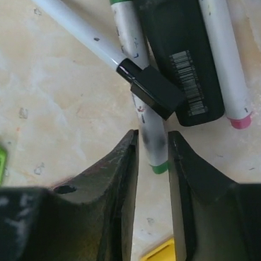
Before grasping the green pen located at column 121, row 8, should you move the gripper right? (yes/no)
no
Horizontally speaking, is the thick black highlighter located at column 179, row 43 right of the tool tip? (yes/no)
yes
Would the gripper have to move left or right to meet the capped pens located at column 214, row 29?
right
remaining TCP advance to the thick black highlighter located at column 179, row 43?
2.0 cm
